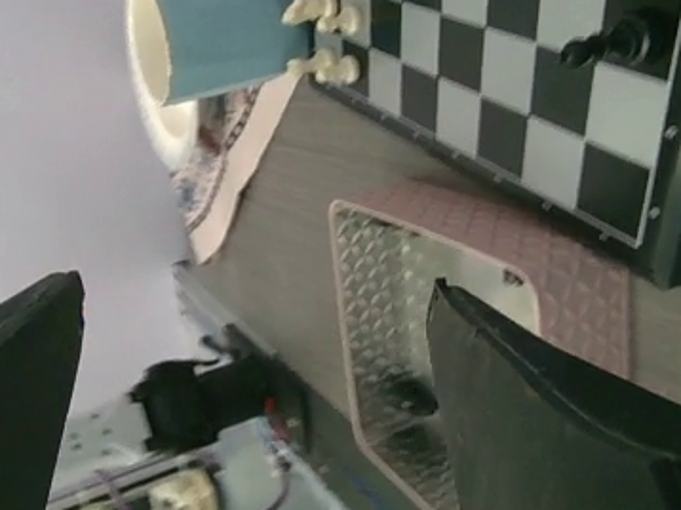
the point at <168, 288> distance to camera - 103.8 centimeters
the point at <236, 381> distance to camera - 76.1 centimeters
the point at <141, 314> distance to camera - 103.0 centimeters
the point at <269, 0> distance to camera - 46.9 centimeters
the point at <215, 99> distance to camera - 70.3 centimeters
the point at <158, 242> distance to camera - 101.1 centimeters
the point at <522, 130> camera distance - 33.1 centimeters
